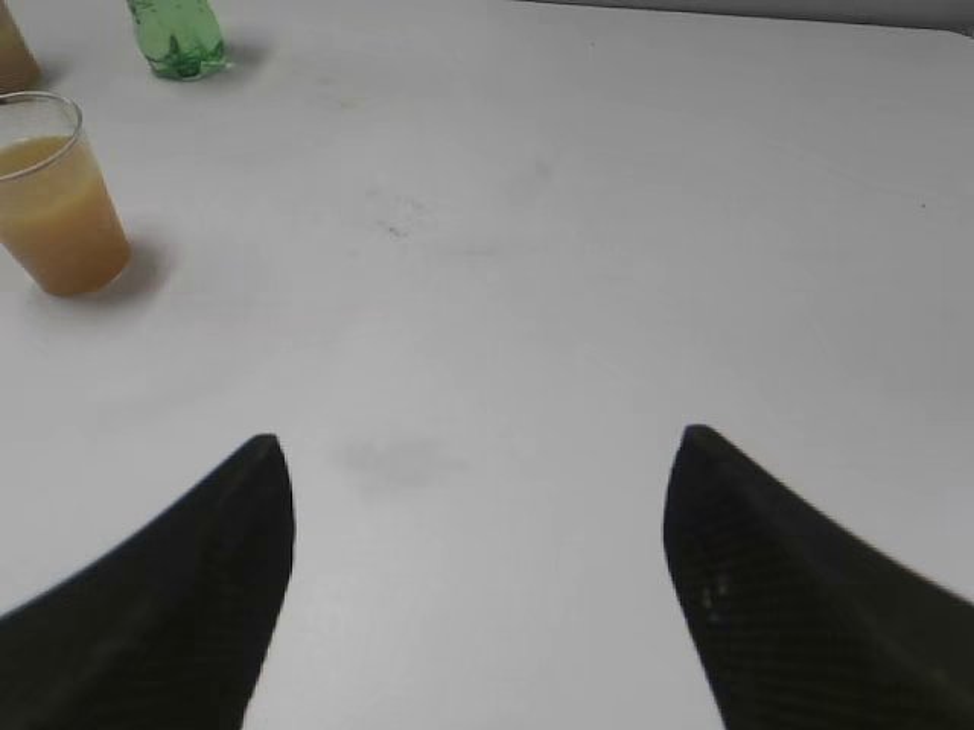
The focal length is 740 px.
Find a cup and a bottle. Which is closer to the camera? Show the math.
Cup: pixel (63, 231), depth ≈ 39.6 cm
Bottle: pixel (177, 31), depth ≈ 54.7 cm
Comparison: 39.6 < 54.7
Closer: cup
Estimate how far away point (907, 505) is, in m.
0.34
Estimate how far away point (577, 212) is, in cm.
47.1
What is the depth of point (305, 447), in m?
0.37
